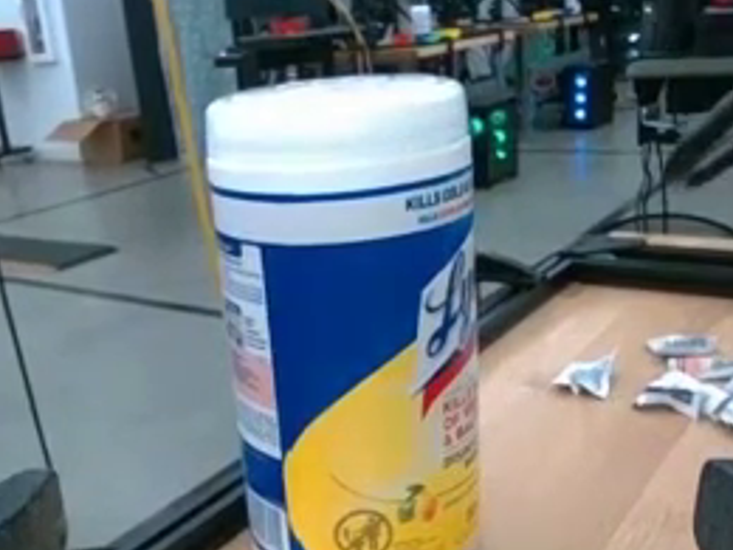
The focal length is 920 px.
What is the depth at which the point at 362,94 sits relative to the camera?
321 mm

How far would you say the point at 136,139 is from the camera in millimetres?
5601

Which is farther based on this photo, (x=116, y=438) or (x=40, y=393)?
(x=40, y=393)

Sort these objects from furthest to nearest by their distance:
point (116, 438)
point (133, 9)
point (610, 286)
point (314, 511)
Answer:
point (133, 9) → point (116, 438) → point (610, 286) → point (314, 511)

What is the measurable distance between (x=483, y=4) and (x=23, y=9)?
2667 mm

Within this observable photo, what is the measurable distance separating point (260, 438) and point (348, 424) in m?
0.039

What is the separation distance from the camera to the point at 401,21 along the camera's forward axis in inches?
182.27

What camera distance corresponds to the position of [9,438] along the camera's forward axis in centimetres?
229.0

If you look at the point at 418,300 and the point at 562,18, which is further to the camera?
the point at 562,18

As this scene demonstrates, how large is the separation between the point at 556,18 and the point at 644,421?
4491 millimetres

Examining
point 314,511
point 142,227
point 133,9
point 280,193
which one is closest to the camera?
point 280,193

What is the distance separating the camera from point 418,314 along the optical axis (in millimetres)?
337

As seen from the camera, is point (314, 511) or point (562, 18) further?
point (562, 18)

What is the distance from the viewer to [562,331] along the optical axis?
678mm

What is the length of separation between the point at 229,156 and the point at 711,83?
40.40 inches

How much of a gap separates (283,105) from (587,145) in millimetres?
4788

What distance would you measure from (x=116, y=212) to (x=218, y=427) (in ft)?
8.481

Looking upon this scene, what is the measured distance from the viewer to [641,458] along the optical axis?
0.488 meters

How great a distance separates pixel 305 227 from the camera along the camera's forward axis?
1.045ft

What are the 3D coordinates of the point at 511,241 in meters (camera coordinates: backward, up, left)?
(-3.480, 0.121, -0.531)

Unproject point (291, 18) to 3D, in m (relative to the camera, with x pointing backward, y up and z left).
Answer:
(-4.730, 1.301, 0.392)

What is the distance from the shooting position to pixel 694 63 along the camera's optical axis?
46.89 inches

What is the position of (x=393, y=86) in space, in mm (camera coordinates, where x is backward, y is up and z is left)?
(-337, 68, -9)
